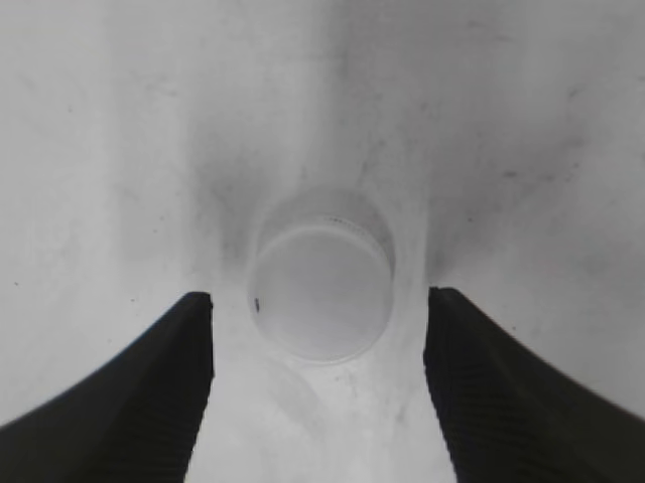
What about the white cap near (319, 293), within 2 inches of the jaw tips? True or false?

true

